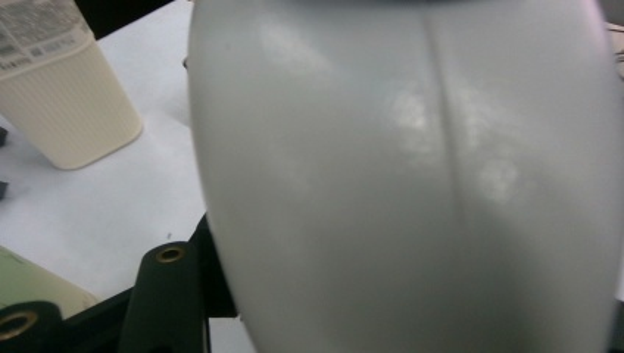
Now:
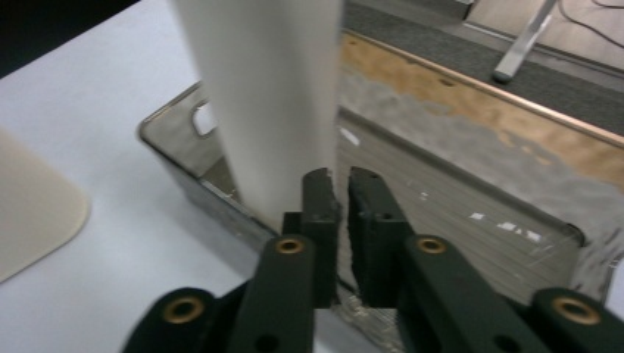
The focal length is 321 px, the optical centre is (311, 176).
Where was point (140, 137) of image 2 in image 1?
[186, 66]
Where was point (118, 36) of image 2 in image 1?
[151, 28]
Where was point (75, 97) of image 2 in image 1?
[125, 65]
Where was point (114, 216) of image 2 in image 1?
[159, 129]
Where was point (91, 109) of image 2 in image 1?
[137, 72]
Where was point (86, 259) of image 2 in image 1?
[143, 151]
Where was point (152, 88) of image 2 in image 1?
[178, 60]
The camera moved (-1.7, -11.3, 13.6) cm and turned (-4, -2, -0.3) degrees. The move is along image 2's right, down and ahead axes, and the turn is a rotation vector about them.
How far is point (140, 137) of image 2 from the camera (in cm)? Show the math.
Same point in image 1: (186, 66)
Lens distortion: small
With the camera's turn undone = (186, 66) rotated by (4, 2, 0.3) degrees = (196, 41)
Parallax in y = 41 - 137 = -96 px
Pixels from centre = 41 - 176 = -135 px
Depth = (focal length * move down - pixels from centre * move ahead) / parallax = (321 * (-11.3) - (-135) * 13.6) / (-96) = (-3627.3 - (-1836)) / (-96) = -1791.3 / (-96) = 18.7 cm
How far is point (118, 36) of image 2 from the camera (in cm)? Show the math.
Same point in image 1: (151, 28)
Lens distortion: small
With the camera's turn undone = (151, 28) rotated by (4, 2, 0.3) degrees = (160, 2)
Parallax in x = 160 - 118 = 42 px
Pixels from centre = 160 - 311 = -151 px
Depth = (focal length * move right - pixels from centre * move ahead) / parallax = (321 * (-1.7) - (-151) * 13.6) / 42 = (-545.7 - (-2053.6)) / 42 = 1507.9 / 42 = 35.9 cm
